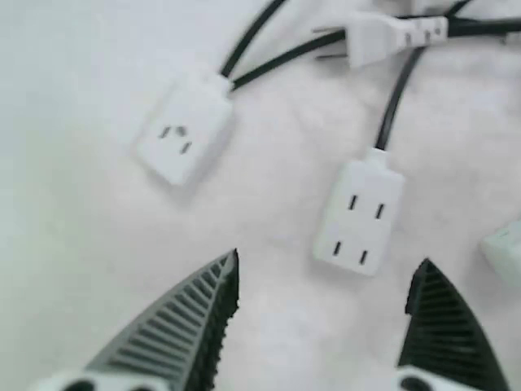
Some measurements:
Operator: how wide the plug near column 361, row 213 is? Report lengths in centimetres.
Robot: 3
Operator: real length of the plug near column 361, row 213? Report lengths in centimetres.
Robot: 5
